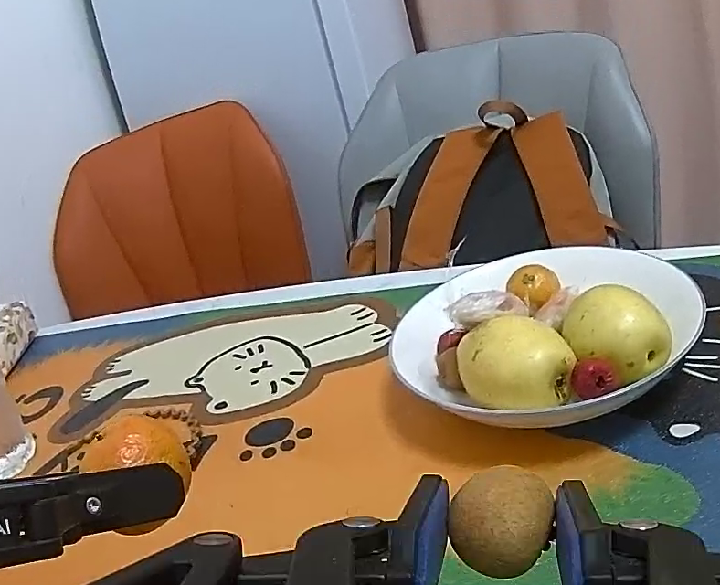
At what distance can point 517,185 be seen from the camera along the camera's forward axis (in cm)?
83.2

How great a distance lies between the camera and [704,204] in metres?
1.488

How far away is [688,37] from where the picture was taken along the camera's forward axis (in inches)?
53.01

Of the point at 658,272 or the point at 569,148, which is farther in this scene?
the point at 569,148

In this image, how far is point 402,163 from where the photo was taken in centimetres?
96.5

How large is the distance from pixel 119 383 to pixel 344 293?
0.236 m

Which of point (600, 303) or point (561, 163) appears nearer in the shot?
point (600, 303)

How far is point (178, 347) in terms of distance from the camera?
652mm

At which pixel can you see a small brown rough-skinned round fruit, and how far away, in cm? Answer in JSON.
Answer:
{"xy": [501, 522], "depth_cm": 11.9}

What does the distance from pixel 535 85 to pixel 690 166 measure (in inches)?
30.18

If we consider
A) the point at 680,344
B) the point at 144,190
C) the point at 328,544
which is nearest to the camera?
the point at 328,544

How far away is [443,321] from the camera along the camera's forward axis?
1.594ft

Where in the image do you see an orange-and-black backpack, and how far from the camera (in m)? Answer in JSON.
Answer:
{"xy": [496, 202], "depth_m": 0.831}

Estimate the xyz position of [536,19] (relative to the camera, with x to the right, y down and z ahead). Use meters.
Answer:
(0.388, -0.643, 1.467)

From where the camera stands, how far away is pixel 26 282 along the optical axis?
1119mm

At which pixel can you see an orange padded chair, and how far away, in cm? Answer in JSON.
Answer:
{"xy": [176, 211], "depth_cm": 126.1}

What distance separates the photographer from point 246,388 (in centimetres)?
54.1

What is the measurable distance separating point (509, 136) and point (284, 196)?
44.8 centimetres

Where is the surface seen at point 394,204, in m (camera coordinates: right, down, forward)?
(0.045, -0.120, 0.929)

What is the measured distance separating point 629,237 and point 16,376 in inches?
29.90
